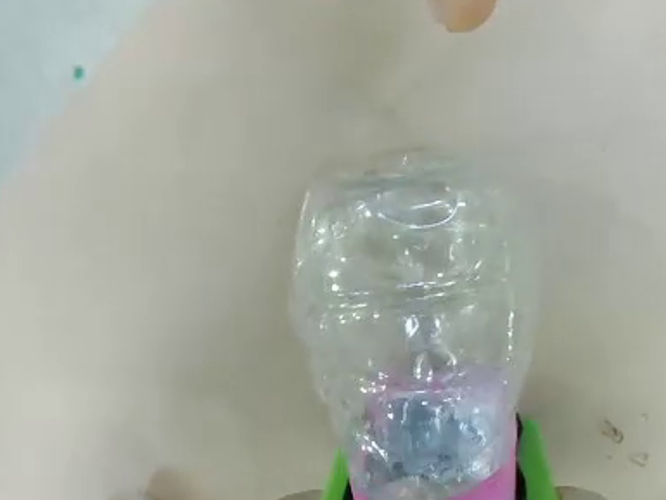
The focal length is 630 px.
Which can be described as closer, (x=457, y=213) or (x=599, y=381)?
(x=457, y=213)

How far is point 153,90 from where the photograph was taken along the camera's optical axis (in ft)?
0.519

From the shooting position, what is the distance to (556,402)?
159 mm

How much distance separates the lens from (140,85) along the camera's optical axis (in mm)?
158

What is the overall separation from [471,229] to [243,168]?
71 mm

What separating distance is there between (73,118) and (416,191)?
105 mm

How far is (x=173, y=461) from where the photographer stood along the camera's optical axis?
0.603ft

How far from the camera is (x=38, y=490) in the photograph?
0.198m

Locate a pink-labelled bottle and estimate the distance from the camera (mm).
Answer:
[414,301], 107 mm

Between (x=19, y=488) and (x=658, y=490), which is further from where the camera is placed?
(x=19, y=488)

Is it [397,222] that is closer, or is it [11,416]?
[397,222]

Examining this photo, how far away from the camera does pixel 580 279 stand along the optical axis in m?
0.151

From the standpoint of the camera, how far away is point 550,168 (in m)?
0.146

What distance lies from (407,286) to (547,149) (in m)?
0.062

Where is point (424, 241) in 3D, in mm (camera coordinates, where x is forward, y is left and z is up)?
(109, -16, 2)

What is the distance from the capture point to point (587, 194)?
0.478ft

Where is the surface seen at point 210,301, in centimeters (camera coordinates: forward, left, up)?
(16.9, 3.4, -1.4)

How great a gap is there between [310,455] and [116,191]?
3.65 inches
